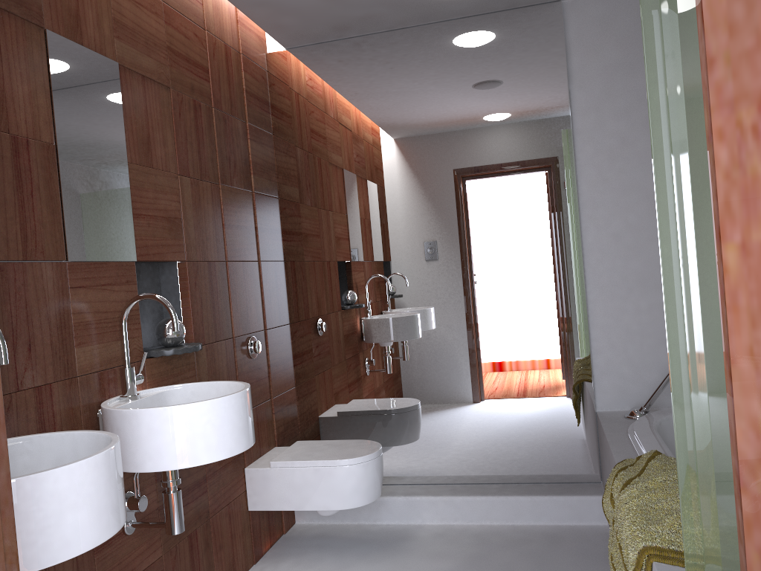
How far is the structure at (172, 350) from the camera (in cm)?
226.5
